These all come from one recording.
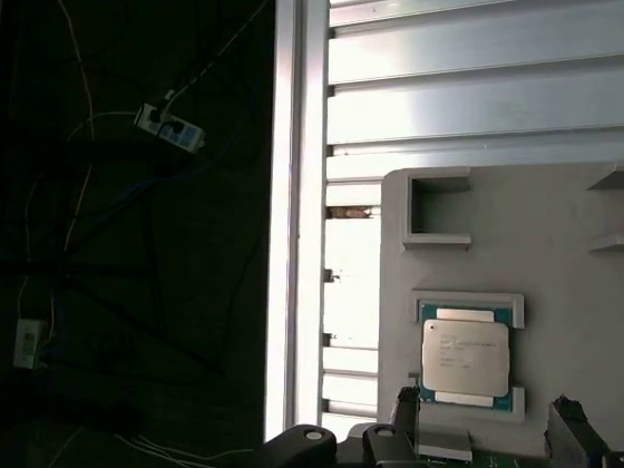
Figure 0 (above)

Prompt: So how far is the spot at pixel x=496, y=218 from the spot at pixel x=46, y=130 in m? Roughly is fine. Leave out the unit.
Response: 1.6

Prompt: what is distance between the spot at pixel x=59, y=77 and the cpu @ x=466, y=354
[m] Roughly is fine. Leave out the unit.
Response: 1.7

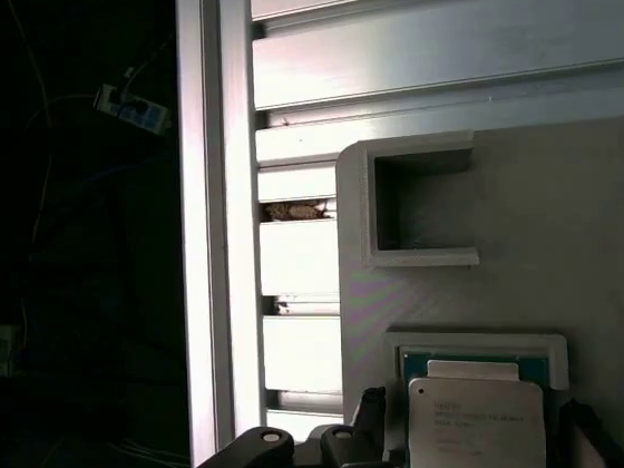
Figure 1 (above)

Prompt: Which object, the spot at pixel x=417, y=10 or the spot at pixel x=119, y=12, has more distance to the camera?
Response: spot at pixel x=119, y=12

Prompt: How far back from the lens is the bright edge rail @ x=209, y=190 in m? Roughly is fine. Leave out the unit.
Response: 0.2

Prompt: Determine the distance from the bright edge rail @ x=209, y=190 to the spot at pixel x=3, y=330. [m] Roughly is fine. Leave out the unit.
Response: 1.4

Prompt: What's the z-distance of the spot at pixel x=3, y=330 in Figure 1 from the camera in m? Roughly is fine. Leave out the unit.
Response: 1.3

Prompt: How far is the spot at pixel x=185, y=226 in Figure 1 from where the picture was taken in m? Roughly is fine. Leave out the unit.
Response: 0.2

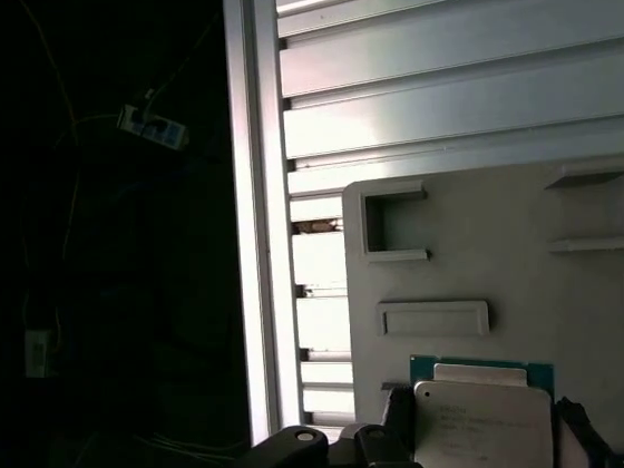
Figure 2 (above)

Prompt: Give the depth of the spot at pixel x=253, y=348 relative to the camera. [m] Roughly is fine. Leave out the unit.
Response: 0.3

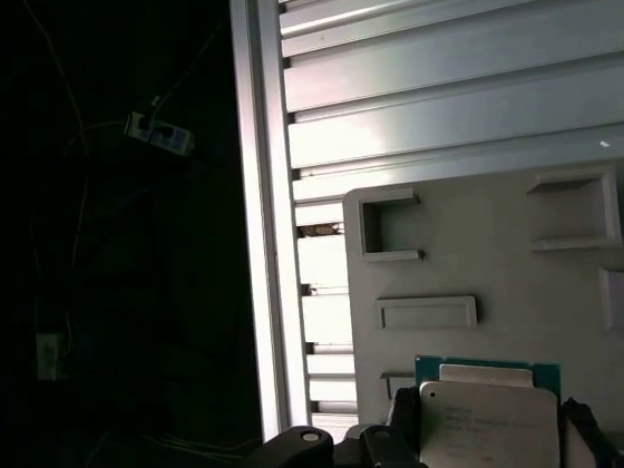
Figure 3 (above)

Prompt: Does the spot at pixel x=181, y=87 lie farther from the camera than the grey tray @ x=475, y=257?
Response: Yes.

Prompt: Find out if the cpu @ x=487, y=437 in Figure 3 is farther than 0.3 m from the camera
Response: No.

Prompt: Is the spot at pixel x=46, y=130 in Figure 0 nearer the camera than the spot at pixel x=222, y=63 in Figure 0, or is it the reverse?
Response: spot at pixel x=222, y=63 in Figure 0

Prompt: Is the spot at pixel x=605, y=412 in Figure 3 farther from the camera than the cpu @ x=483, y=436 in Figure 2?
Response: Yes.

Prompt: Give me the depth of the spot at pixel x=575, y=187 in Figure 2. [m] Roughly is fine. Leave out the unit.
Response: 0.2

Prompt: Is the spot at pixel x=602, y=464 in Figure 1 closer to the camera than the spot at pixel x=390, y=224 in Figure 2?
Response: Yes.

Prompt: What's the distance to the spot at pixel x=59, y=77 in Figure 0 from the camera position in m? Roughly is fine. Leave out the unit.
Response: 1.5

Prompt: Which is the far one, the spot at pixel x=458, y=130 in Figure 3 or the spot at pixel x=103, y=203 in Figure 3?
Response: spot at pixel x=103, y=203 in Figure 3

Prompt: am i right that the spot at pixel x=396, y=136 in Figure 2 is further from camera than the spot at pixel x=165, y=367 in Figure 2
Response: No.

